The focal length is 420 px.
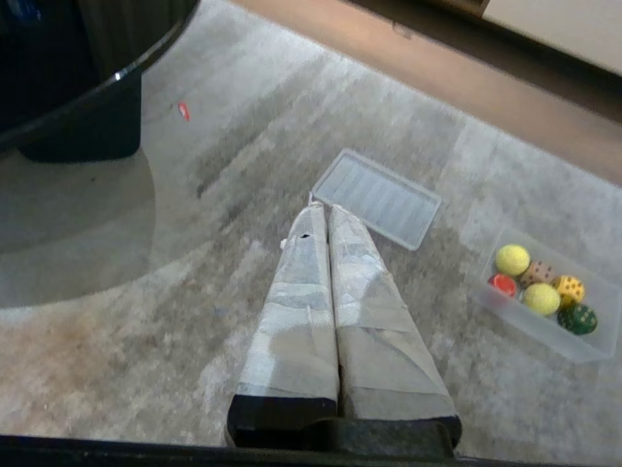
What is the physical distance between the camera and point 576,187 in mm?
1166

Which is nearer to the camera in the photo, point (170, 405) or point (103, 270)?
point (170, 405)

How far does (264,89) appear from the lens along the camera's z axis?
45.72 inches

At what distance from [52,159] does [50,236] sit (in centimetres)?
19.6

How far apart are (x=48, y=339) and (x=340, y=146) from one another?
773 mm

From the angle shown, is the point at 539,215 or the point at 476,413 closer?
the point at 476,413

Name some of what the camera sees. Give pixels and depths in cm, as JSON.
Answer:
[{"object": "box", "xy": [608, 324], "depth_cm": 85.8}]

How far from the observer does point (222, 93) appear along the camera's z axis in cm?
111.9

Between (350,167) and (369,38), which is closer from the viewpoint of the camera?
(350,167)

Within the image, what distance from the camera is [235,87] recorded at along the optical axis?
1.143 metres

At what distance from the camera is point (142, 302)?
0.752m

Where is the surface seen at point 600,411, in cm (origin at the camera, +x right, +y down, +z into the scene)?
(54.0, 33.3, 80.8)

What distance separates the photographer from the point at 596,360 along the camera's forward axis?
87.2 centimetres

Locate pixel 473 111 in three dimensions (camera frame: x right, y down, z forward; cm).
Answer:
(47.9, -36.1, 128.1)

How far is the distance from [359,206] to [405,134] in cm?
32.5

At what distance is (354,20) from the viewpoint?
1.474m

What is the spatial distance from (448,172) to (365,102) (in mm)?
311

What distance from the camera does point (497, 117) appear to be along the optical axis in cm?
128.9
